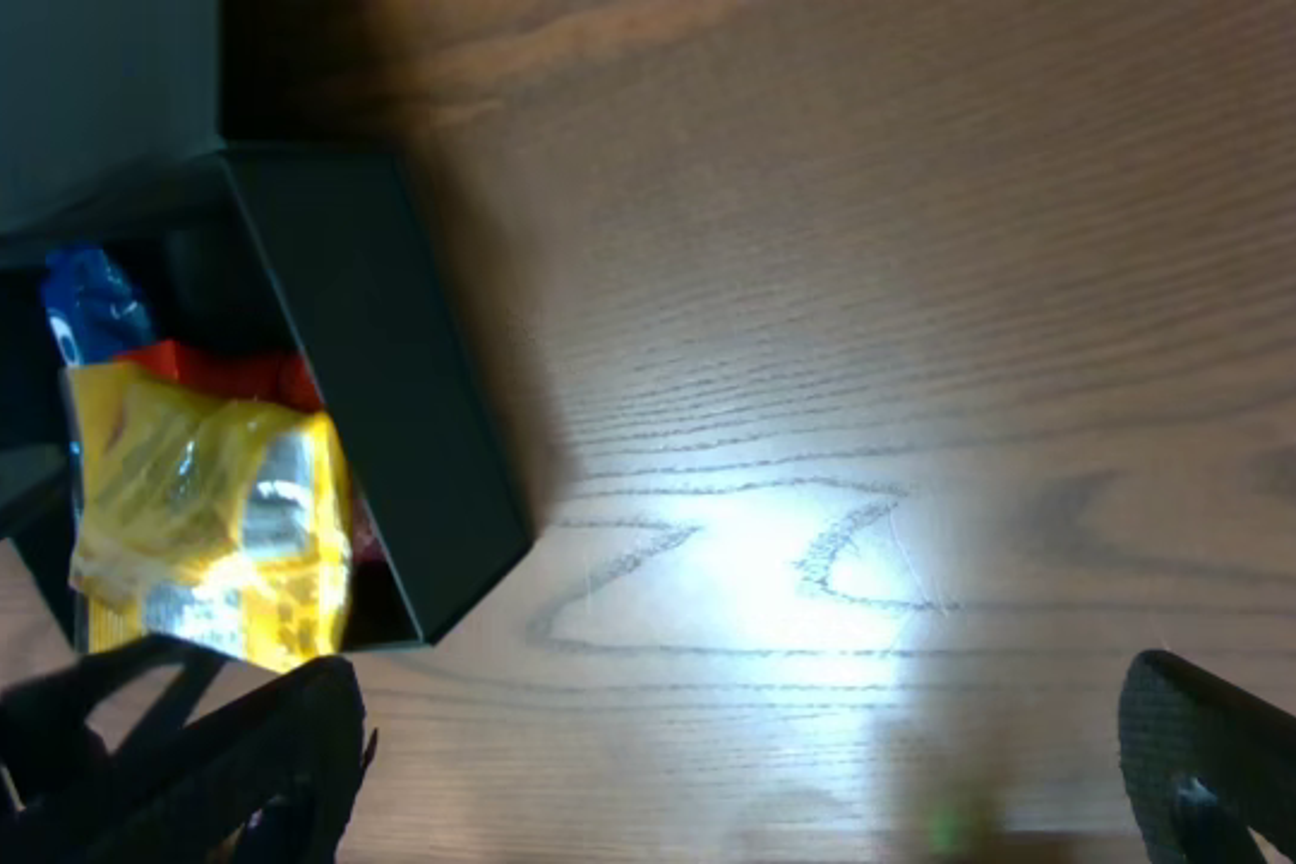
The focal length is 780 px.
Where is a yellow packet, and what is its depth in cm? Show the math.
Pixel: (212, 555)
Edges: (207, 397), (213, 646)
Span in the image = √((213 - 207)² + (646 - 397)²) = 249 px
Real span ≈ 9.0 cm
Depth = focal length × real span / span in the image = 780 × 9.0 / 249 = 28.2 cm
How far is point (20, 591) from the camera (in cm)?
47.4
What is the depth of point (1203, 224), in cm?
24.3
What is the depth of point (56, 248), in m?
0.32
